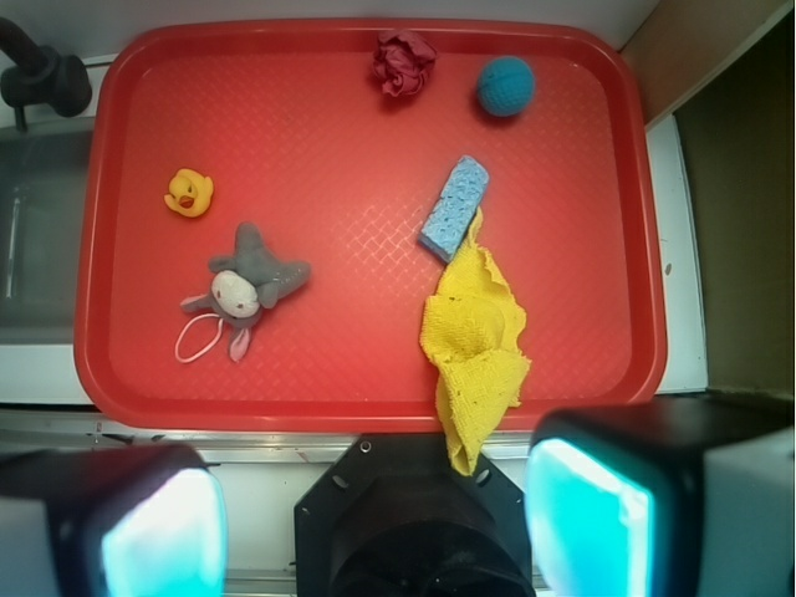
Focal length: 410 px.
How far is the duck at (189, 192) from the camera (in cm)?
28.2
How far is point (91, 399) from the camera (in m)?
0.271
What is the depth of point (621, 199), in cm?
29.9
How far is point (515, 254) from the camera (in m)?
0.294
